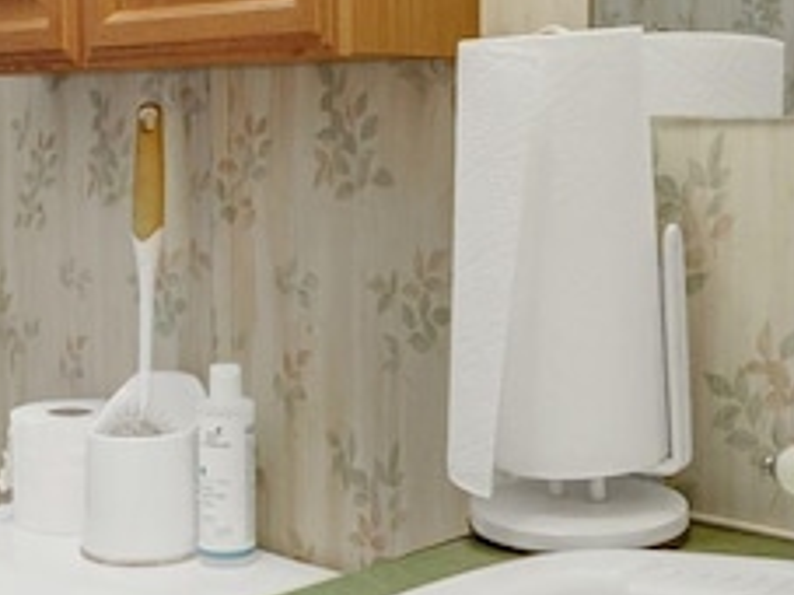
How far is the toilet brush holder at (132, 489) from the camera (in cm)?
141.0
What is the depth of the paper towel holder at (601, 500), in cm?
113.8
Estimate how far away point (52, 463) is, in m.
1.480
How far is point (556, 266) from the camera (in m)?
1.104
